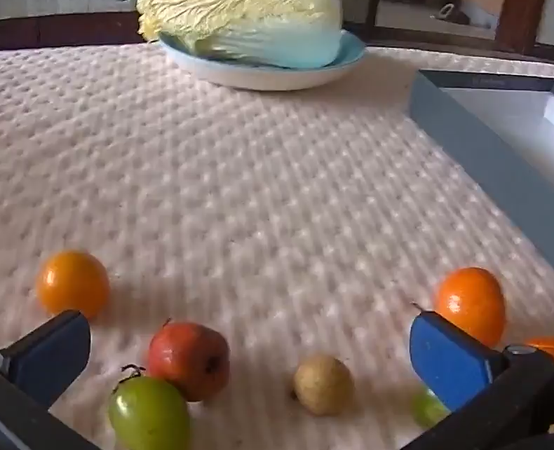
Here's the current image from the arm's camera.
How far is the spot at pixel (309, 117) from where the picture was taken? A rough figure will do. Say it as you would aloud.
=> four hundred nineteen millimetres
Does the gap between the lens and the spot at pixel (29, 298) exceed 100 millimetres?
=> yes
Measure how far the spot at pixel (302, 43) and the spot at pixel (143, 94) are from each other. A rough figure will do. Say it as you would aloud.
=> one hundred fifty-one millimetres
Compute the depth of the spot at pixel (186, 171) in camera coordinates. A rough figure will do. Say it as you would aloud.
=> three hundred thirty-two millimetres
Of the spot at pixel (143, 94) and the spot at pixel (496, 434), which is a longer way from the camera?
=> the spot at pixel (143, 94)
